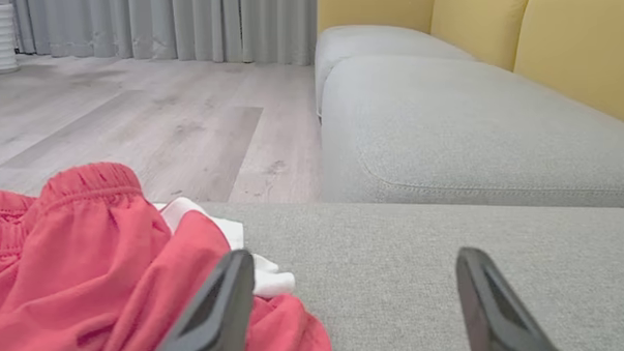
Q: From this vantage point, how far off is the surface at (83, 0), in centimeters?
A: 361.8 cm
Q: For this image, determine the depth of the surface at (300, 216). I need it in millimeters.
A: 438 mm
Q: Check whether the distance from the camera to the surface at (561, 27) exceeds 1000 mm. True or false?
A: true
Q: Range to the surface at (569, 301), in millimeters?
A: 296 mm
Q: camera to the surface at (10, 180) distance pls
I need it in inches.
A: 59.8 in
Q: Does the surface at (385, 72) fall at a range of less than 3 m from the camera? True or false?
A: true
